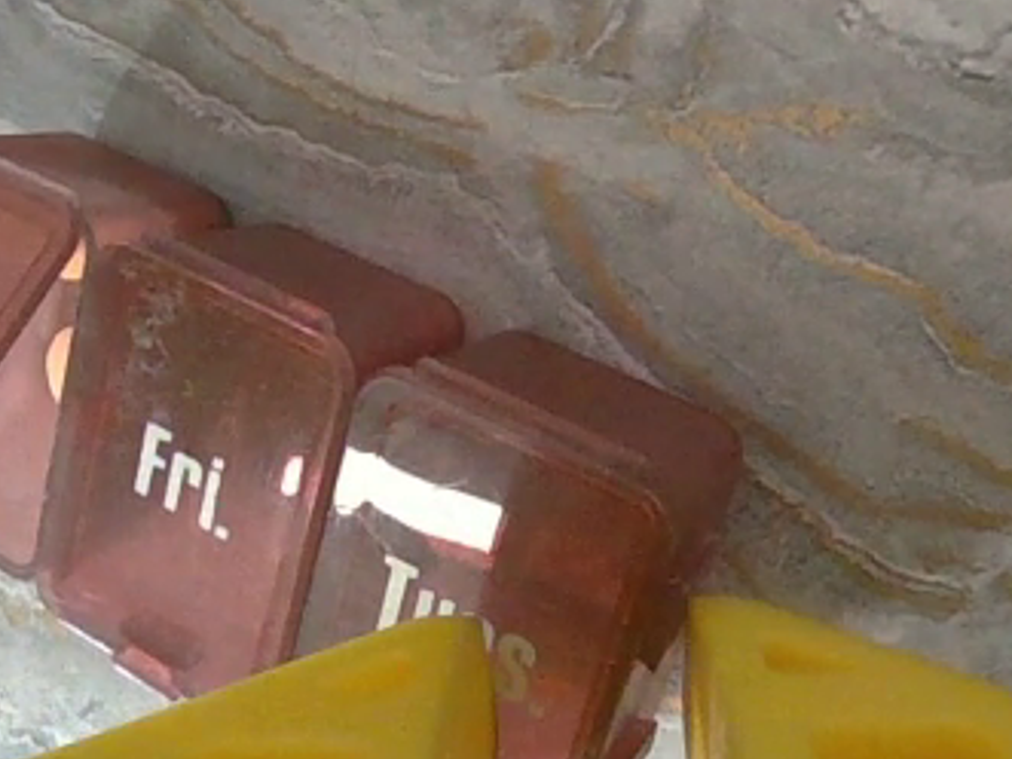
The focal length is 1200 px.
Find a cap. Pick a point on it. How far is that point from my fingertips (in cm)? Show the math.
Where the fingertips would meet: pixel (586, 662), depth ≈ 9.3 cm
Cap: pixel (224, 347), depth ≈ 10.0 cm
Forward = object depth - fingertip depth = 10.0 - 9.3 = 0.7 cm
Right of the fingertips ≈ -3.0 cm
Down from the fingertips ≈ -2.4 cm
Straight-line distance = sqrt(forward^2 + right^2 + down^2) = sqrt(0.7^2 + (-3.0)^2 + (-2.4)^2) = 3.9 cm
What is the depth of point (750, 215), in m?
0.103
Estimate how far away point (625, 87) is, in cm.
10.7
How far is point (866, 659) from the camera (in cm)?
7.9
